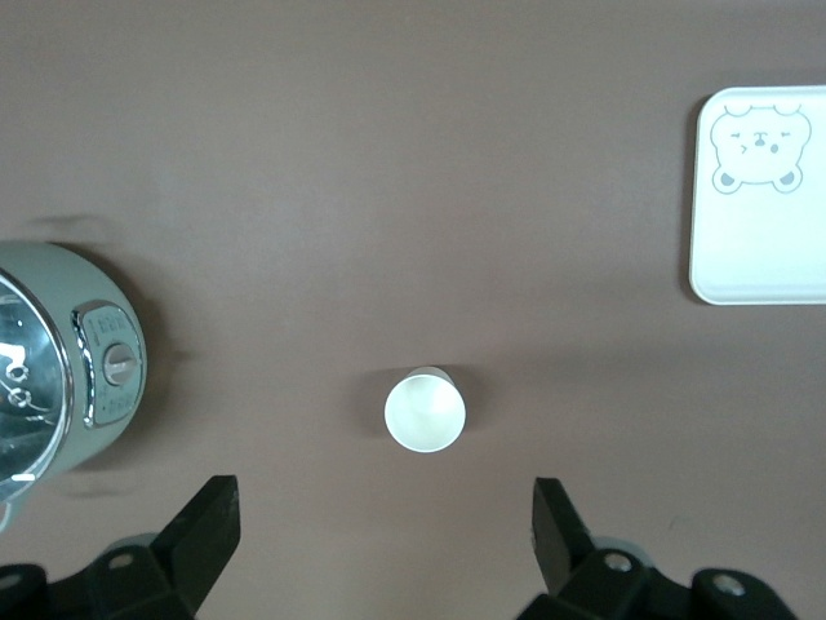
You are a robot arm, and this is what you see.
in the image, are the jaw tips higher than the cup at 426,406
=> No.
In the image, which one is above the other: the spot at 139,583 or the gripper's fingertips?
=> The gripper's fingertips.
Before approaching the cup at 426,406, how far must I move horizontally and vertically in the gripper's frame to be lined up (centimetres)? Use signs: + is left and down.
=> (-1.9, 5.1)
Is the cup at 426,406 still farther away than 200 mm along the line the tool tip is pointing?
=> Yes.
